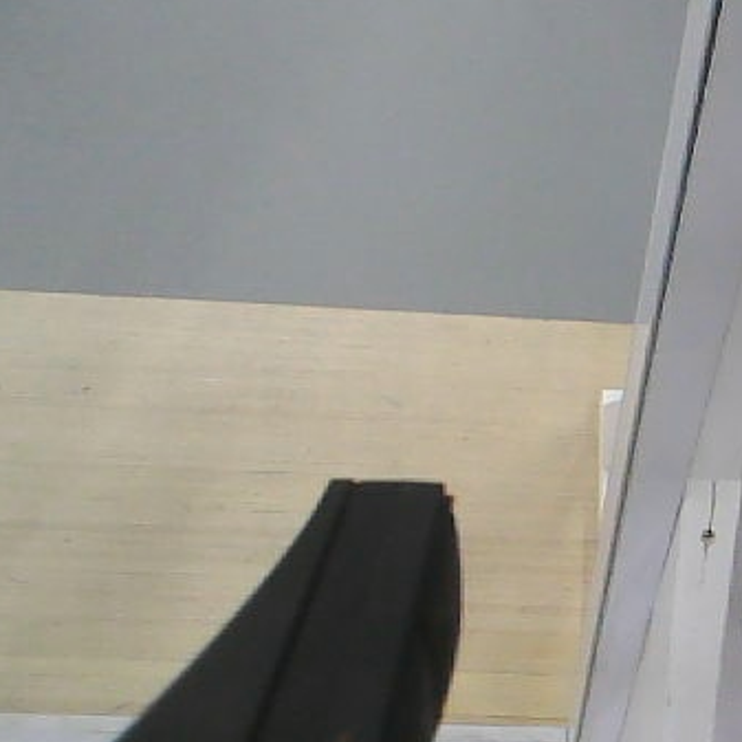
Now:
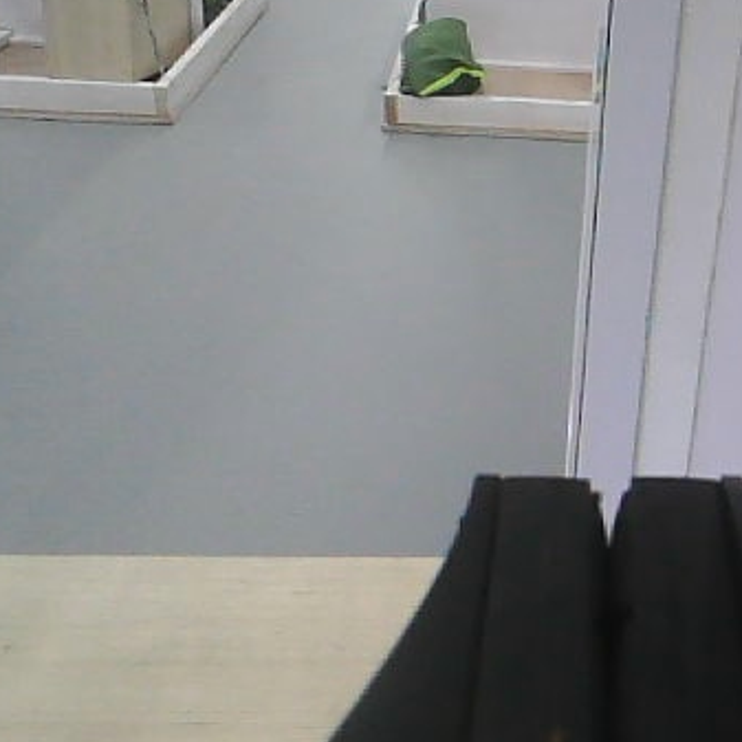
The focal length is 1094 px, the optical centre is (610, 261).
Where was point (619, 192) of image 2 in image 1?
[701, 224]
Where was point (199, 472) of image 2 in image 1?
[255, 209]
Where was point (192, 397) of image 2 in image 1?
[243, 124]
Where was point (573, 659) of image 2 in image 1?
on the gripper
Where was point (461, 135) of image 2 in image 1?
out of view
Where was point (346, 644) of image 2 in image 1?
[403, 401]
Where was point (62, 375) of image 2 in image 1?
[111, 92]
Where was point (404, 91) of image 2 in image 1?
out of view
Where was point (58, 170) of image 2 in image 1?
out of view
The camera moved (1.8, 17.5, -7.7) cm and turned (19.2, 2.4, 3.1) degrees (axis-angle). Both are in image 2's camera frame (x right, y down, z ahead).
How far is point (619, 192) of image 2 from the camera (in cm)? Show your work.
Same point in image 1: (701, 224)
Lens distortion: small
Corrected for the turn = (701, 224) rotated by (-19.2, -2.4, -3.1) degrees = (666, 596)
Shift in y = 596 − 192 = 404 px
Pixels from centre = 596 − 261 = 335 px
Depth = (focal length × move down − pixels from centre × move ahead) / shift = (1094 × 17.5 − 335 × (-7.7)) / 404 = (19145 − (-2579.5)) / 404 = 21724.5 / 404 = 53.8 cm
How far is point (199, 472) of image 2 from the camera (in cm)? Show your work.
Same point in image 1: (255, 209)
Lens distortion: small
Corrected for the turn = (255, 209) rotated by (-19.2, -2.4, -3.1) degrees = (194, 609)
Shift in y = 609 − 472 = 137 px
Pixels from centre = 609 − 261 = 348 px
Depth = (focal length × move down − pixels from centre × move ahead) / shift = (1094 × 17.5 − 348 × (-7.7)) / 137 = (19145 − (-2679.6)) / 137 = 21824.6 / 137 = 159.3 cm
